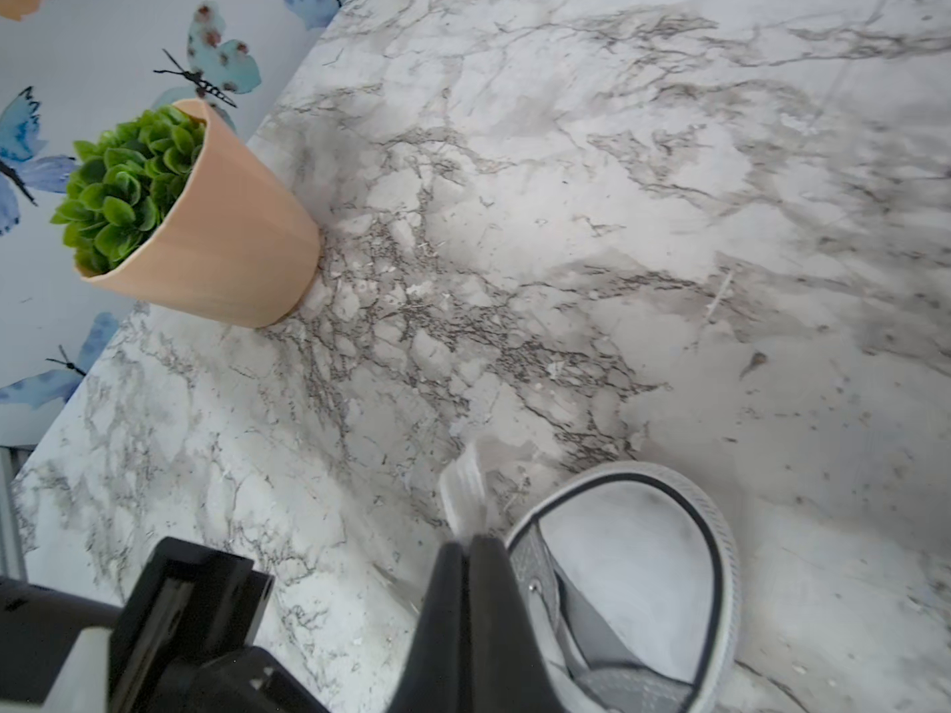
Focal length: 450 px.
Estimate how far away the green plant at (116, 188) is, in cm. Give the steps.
Real size: about 11.6 cm
Edge pixels: (77, 264), (159, 108)
Apparent size = sqrt((159 - 77)^2 + (264 - 108)^2) = 176 px
Depth = focal length * real size / apparent size = 450 * 11.6 / 176 = 29.7 cm
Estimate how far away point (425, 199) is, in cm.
35.2
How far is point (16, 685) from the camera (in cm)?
12.0
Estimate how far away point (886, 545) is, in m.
0.17
